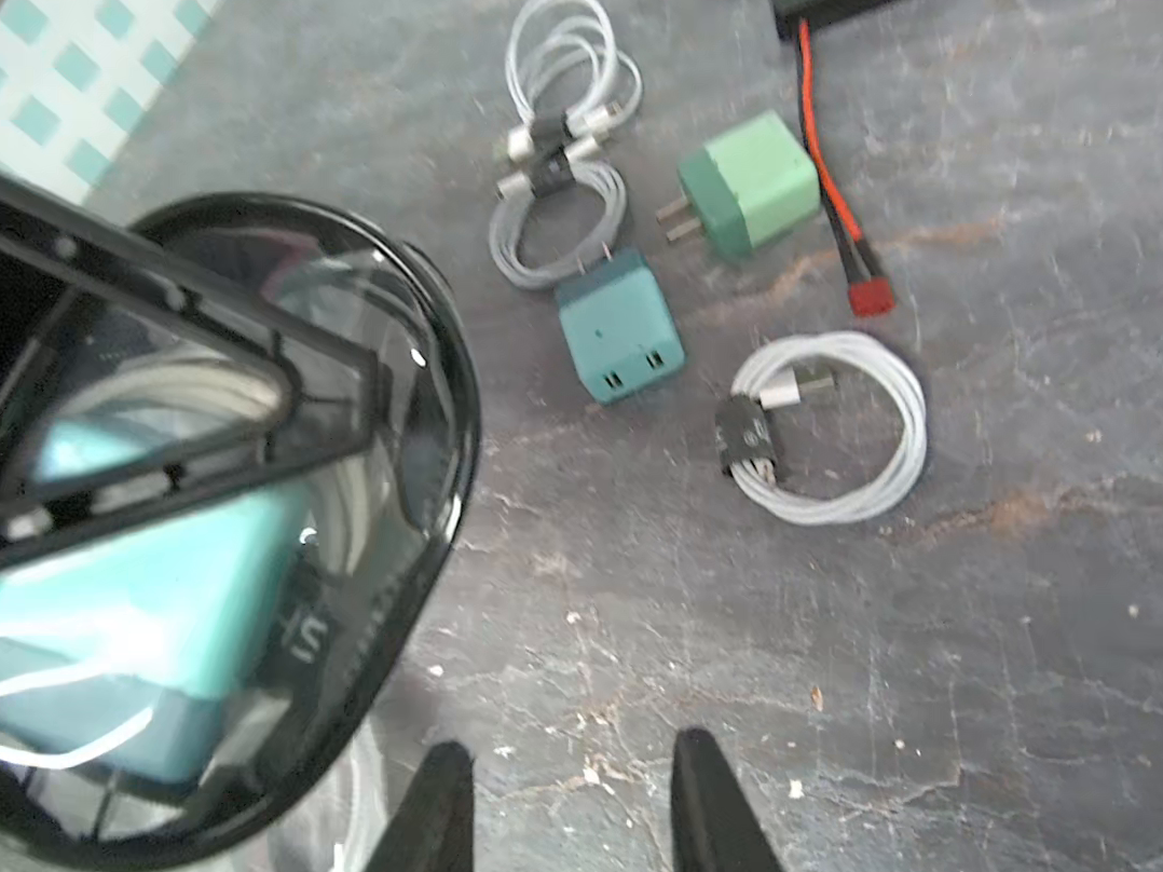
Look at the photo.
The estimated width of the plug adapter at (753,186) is 4.6 cm.
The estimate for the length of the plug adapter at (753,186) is 6.6 cm.
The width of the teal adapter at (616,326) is 4.1 cm.
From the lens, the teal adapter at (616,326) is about 28.4 cm away.
